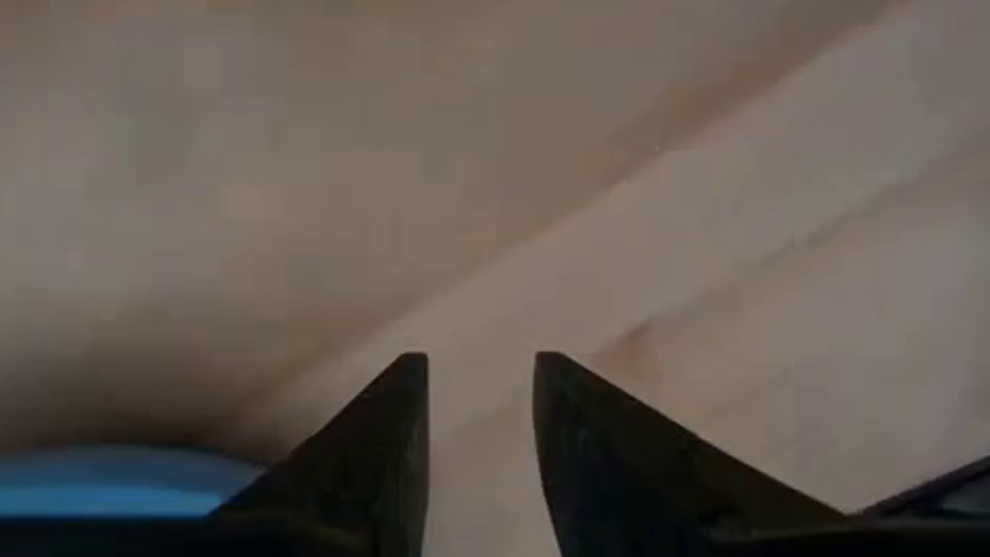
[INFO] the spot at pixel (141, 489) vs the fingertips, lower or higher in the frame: Lower
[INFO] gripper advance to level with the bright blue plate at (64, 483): 3.3 centimeters
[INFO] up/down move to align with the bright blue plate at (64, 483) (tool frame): Down by 4.5 centimeters
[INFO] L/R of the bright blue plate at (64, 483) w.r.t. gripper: Left
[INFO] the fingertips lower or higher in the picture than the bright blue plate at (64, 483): Higher
